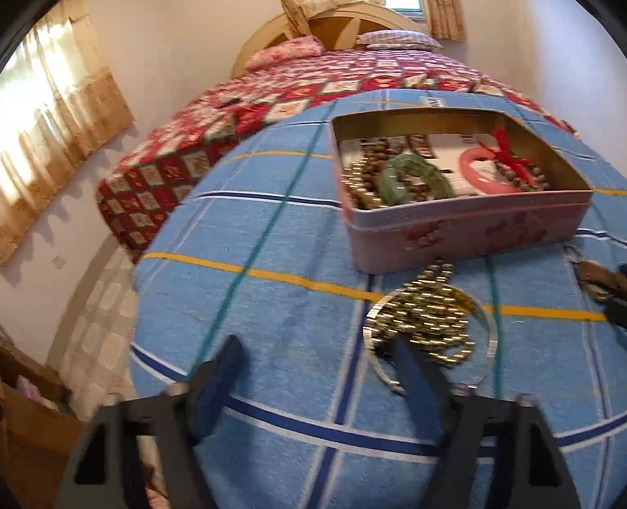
Please verify whether the lens is less than 10 in from point (x=147, y=362). True or false? True
Where along the depth axis is point (x=413, y=328), counting from the camera? I need it in inches. A rough figure will do. Tell me briefly. 4 in, roughly.
So is the tin near (x=469, y=232) further from the camera than 2 in, would you say? True or false? True
